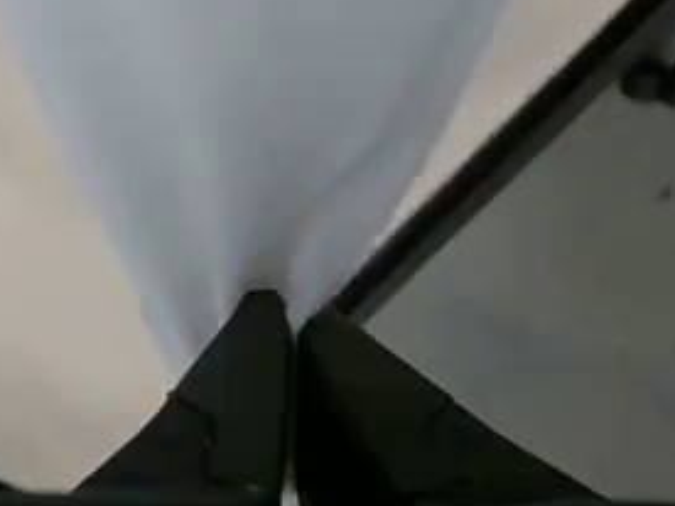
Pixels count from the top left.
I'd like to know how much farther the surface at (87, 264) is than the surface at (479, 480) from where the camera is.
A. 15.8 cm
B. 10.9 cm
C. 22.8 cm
A
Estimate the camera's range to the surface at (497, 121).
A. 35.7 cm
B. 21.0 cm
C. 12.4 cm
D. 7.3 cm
B
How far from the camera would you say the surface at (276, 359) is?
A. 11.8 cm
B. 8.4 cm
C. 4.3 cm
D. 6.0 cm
B
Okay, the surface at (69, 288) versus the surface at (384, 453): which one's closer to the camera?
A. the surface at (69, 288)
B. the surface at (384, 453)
B
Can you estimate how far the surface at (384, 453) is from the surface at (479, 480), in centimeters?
0.8 cm.
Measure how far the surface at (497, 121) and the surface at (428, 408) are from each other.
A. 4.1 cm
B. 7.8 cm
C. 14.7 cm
C
